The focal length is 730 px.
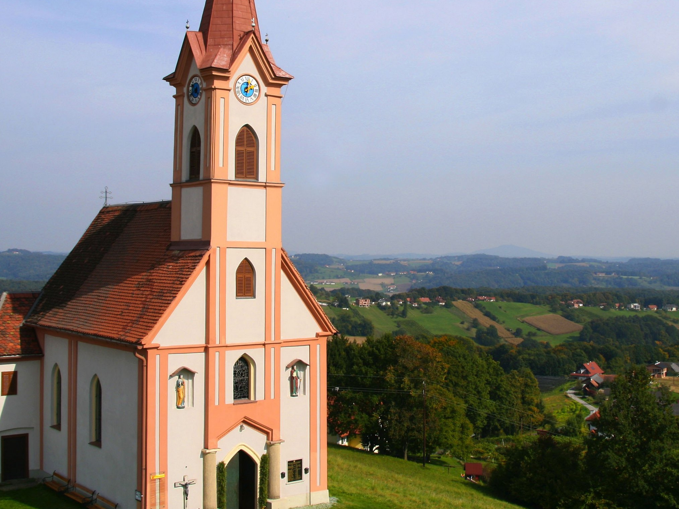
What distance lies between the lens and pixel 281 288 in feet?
87.9

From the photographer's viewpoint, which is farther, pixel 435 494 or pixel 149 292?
pixel 435 494

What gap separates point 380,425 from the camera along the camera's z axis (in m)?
60.8

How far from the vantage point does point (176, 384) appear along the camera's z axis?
81.1ft

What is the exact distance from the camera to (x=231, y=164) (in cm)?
2582

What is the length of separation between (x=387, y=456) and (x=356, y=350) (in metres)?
9.84

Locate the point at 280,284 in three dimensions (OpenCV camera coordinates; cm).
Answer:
(-208, 105, 2678)

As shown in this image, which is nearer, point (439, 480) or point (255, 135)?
point (255, 135)

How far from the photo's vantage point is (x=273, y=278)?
86.7 ft

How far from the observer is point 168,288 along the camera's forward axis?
25.4 metres

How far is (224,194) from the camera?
1008 inches

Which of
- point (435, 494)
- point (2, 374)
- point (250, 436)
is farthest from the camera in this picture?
point (435, 494)

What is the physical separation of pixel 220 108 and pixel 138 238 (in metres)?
7.52

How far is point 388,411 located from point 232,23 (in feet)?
131

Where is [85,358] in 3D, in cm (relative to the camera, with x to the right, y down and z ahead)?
(-914, 372, 2801)

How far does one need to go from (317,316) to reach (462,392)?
50.1m

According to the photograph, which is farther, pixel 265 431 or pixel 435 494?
pixel 435 494

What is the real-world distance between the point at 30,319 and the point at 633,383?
30925 mm

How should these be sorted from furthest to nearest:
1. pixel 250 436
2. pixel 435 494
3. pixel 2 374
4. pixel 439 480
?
pixel 439 480 > pixel 435 494 > pixel 2 374 > pixel 250 436

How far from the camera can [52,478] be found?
30.3 meters

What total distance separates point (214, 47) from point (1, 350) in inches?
591

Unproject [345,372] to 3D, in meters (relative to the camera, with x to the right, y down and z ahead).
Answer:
(0.60, 10.32, 65.63)

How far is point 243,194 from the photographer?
26.0 m
